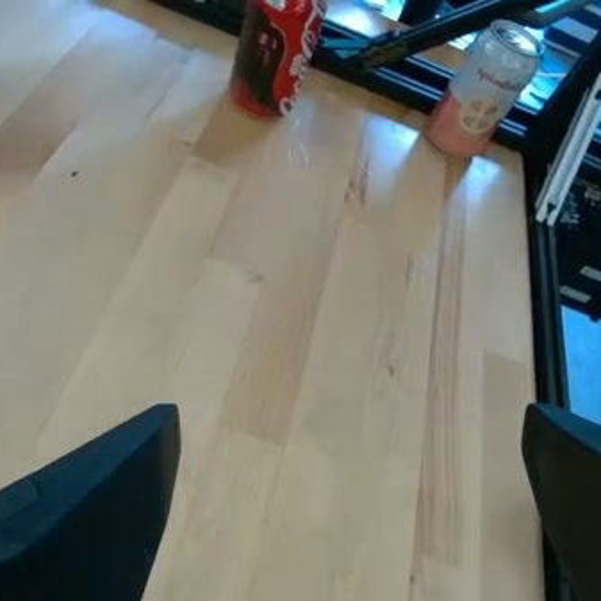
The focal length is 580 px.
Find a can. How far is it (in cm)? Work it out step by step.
Pixel: (503, 56)
Endpoints: (457, 73), (510, 106)
Size in the image = sqrt((510 - 457)^2 + (106 - 73)^2) = 62 px
Real size: about 6.0 cm
Depth = focal length * real size / size in the image = 580 * 6.0 / 62 = 56.1 cm
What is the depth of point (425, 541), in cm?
36.4
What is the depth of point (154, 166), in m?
0.473
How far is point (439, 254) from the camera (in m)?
0.518
